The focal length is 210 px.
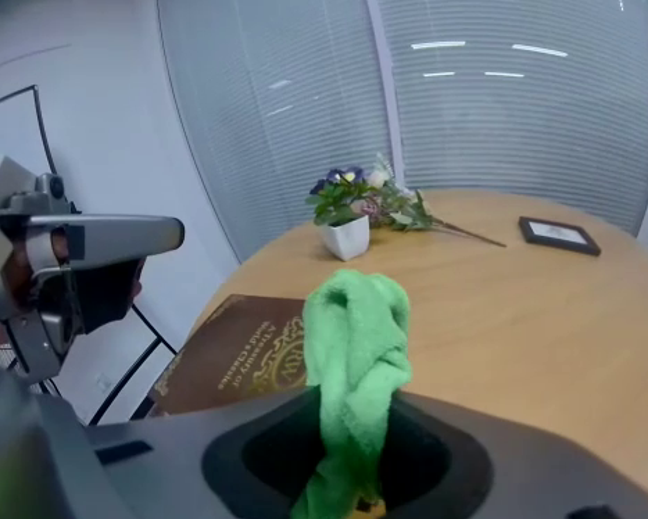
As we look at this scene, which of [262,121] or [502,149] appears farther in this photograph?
[262,121]

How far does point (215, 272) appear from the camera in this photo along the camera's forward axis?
149.0 cm

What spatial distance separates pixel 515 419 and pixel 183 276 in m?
1.620

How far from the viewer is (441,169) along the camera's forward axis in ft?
2.122

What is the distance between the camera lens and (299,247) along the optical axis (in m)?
0.468

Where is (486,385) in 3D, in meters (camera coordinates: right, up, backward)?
(0.132, -0.102, -0.123)

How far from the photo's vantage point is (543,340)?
130mm

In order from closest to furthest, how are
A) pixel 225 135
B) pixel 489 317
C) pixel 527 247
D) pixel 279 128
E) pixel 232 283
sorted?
pixel 489 317 → pixel 527 247 → pixel 232 283 → pixel 279 128 → pixel 225 135

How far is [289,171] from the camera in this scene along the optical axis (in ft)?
2.971

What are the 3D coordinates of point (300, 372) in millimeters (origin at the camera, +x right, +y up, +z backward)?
(-19, -80, -138)

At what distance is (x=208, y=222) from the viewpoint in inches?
50.23

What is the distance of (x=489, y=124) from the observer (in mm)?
501

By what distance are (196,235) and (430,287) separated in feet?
4.981

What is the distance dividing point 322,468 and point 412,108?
0.853 metres

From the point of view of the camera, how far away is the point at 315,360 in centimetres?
9.8

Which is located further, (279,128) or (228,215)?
(228,215)

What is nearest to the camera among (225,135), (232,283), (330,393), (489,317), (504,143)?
(330,393)

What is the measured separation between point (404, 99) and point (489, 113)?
280 millimetres

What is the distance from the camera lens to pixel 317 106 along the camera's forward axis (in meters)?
0.722

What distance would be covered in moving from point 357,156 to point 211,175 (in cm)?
82.6

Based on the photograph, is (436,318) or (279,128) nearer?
(436,318)

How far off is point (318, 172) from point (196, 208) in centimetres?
88.1

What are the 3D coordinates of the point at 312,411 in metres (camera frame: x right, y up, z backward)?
(-0.007, -0.066, -0.079)
